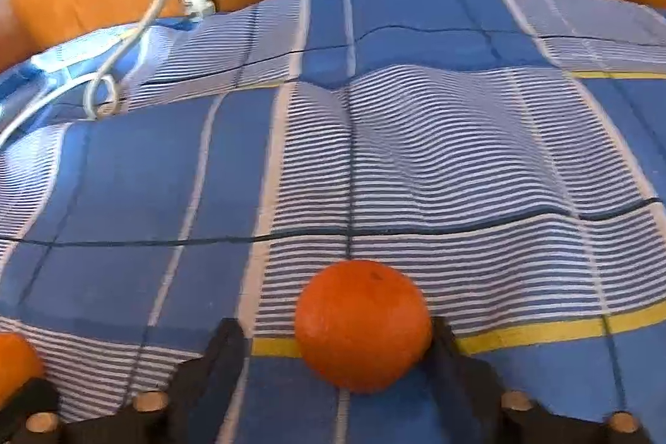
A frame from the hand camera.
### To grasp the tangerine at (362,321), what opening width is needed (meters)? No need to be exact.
0.04 meters

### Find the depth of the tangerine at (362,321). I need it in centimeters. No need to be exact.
10 centimeters

